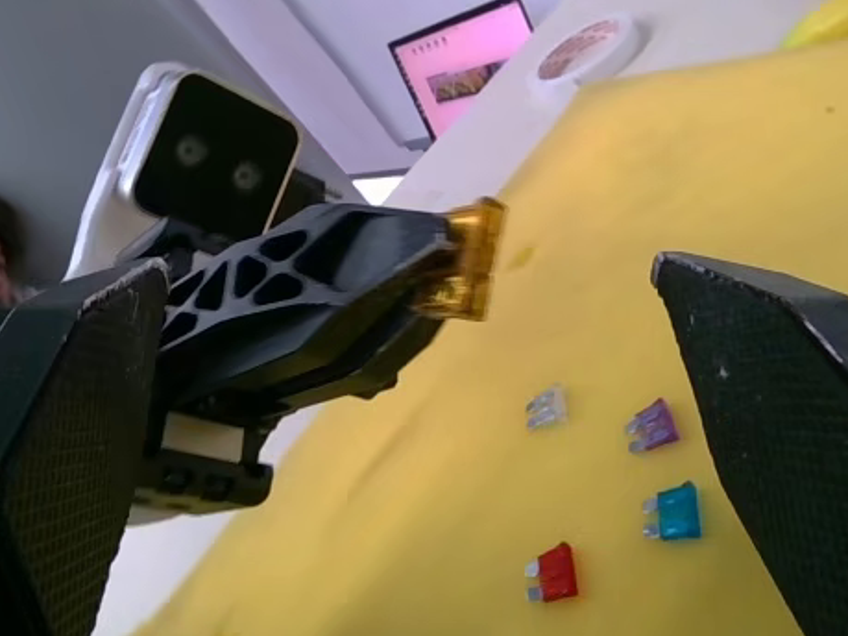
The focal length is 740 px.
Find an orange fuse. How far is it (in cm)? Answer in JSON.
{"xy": [472, 256], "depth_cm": 10.9}
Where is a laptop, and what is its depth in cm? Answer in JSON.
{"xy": [453, 65], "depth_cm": 120.0}
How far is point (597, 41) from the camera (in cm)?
63.7
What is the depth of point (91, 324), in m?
0.075
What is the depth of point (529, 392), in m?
0.339
